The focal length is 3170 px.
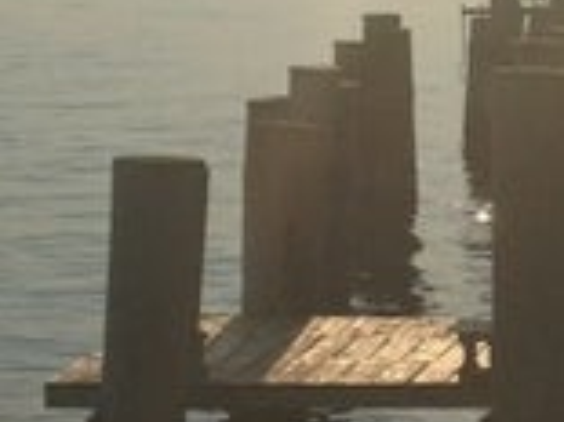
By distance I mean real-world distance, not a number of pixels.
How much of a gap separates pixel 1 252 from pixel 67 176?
9.84 meters

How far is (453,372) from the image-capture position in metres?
13.9

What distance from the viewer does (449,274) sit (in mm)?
27940

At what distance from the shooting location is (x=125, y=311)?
44.8ft

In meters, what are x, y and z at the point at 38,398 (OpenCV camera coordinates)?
(-1.52, 1.18, 20.17)

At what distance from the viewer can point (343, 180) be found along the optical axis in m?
19.5

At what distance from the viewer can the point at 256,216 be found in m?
16.0

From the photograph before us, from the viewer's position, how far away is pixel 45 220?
33273 millimetres

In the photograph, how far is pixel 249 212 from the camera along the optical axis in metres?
16.1

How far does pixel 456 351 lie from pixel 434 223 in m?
18.3

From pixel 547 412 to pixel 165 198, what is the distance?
6.27ft

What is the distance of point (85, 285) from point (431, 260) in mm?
3708

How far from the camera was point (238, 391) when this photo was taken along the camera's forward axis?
45.4 feet

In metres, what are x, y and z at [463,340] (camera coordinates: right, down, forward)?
(0.79, 0.56, 13.79)

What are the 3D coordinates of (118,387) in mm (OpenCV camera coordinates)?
(-697, 757, 13746)

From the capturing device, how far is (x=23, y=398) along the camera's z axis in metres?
20.1
